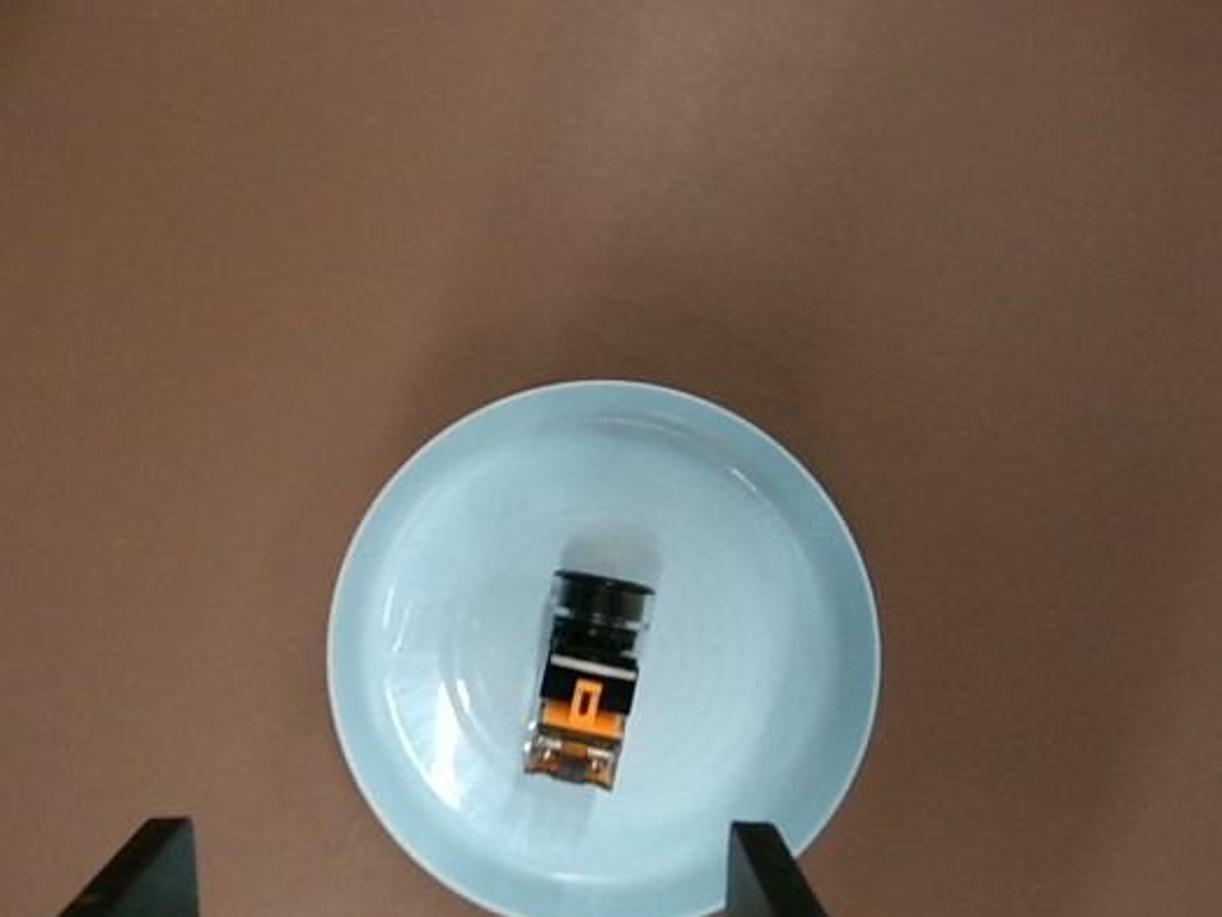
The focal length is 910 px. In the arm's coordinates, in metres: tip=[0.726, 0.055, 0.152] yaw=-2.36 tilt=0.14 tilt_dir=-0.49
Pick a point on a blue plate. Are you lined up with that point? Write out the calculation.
Blue plate: at (640, 484)
Going straight down, the gripper lands at: (510, 728)
Error right in the image ~ 0.047 m
Error up in the image ~ 0.084 m
Image right, in the arm's axes = (cos(yaw), sin(yaw)) = (cos(-2.36), sin(-2.36)) = (-0.710, -0.704)
Image up, in the arm's axes = (-sin(yaw), cos(yaw)) = (0.704, -0.710)
Move = error right * image right + error up * image up = 0.047 * (-0.710, -0.704) + 0.084 * (0.704, -0.710) = (0.026, -0.093) m
New position = tip + move = (0.726, 0.055) + (0.026, -0.093) = (0.752, -0.038) m
Distance to move = sqrt(0.026**2 + (-0.093)**2) = 0.097 m
Lined up (within 0.02 m)? 0.097 >= 0.02, so no
